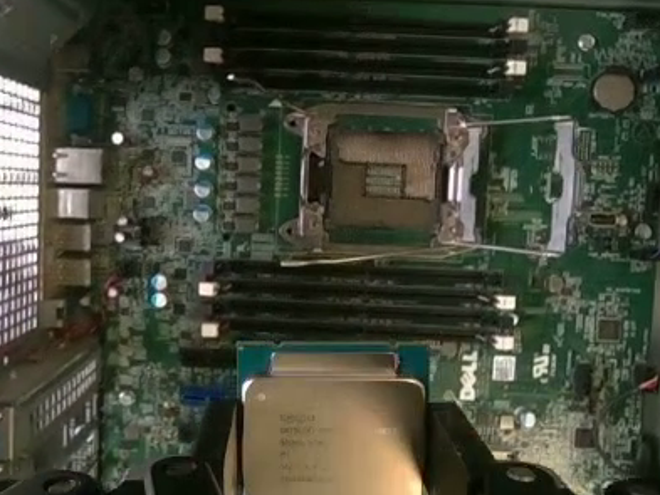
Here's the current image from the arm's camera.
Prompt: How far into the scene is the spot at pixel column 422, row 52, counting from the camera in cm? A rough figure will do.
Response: Roughly 34 centimeters

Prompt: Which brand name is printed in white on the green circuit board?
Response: The brand name printed in white on the board is DELL.

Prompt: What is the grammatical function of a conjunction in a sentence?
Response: A conjunction joins words, phrases or clauses together.

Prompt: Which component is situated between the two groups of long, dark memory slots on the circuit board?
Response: The empty processor socket

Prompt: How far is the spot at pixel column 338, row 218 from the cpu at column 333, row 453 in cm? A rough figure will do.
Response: Roughly 22 centimeters

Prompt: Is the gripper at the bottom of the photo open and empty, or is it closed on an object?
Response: Closed on an object

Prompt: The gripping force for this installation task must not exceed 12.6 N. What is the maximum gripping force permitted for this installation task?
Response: 12.6 N

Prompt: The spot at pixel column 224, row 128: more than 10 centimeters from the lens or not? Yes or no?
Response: Yes

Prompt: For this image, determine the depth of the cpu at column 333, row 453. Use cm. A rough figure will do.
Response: Roughly 14 centimeters

